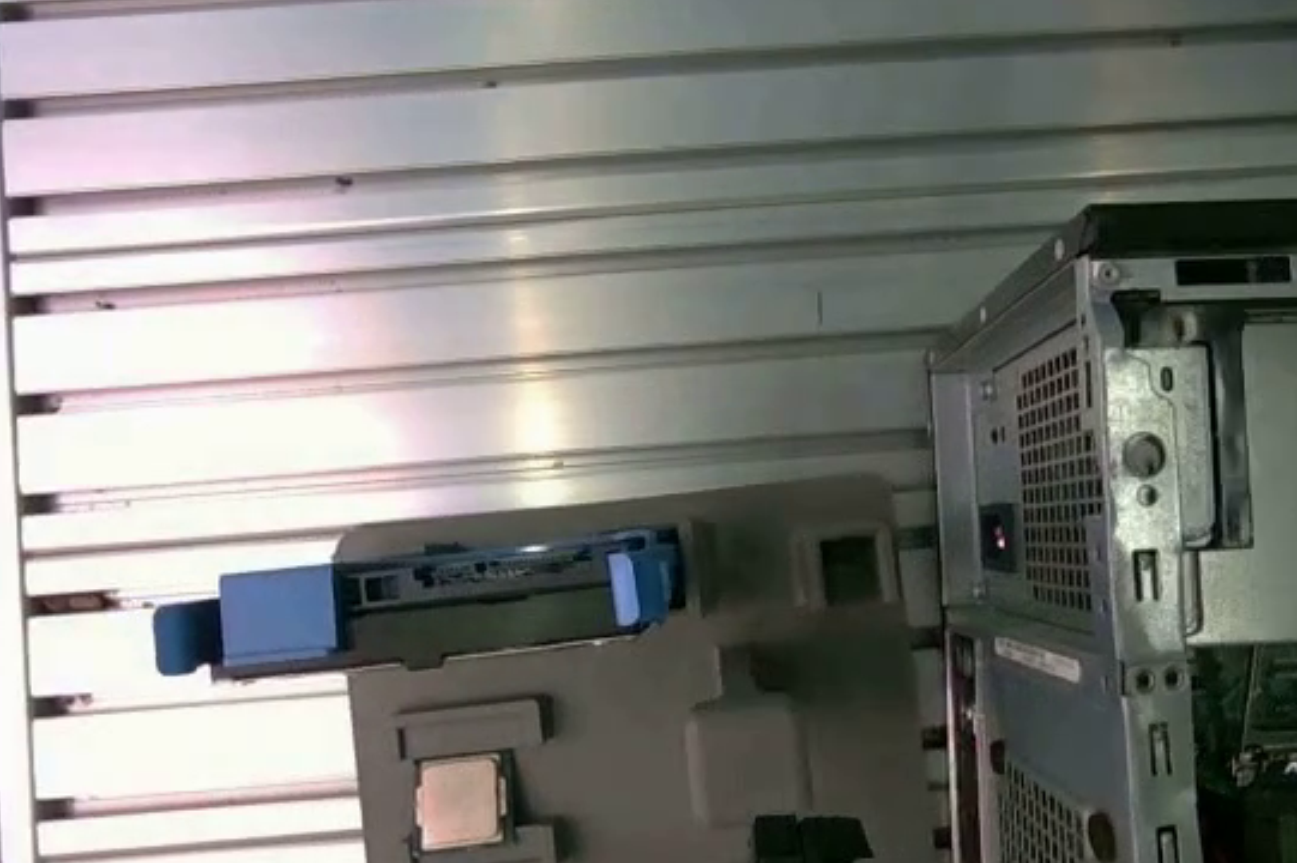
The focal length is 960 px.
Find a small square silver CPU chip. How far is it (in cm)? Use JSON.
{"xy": [461, 794], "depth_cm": 35.6}
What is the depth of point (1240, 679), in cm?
36.3
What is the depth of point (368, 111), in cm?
38.4
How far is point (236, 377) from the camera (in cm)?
37.9
